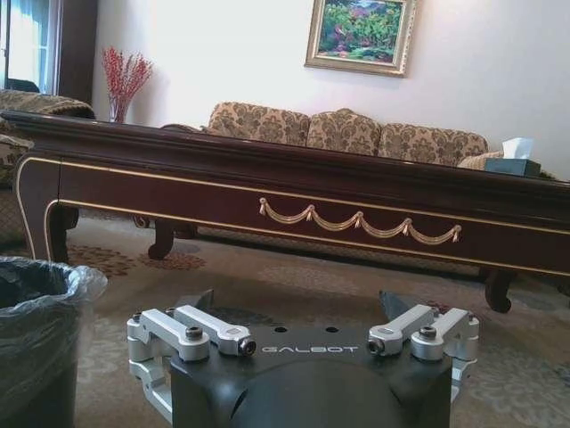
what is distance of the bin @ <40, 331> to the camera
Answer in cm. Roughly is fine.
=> 39cm
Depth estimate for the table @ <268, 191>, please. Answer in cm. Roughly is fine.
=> 78cm
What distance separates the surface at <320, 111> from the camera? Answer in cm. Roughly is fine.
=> 277cm
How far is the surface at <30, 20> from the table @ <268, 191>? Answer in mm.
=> 2883mm
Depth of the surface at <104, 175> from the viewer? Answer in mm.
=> 809mm
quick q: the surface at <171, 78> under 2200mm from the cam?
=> no
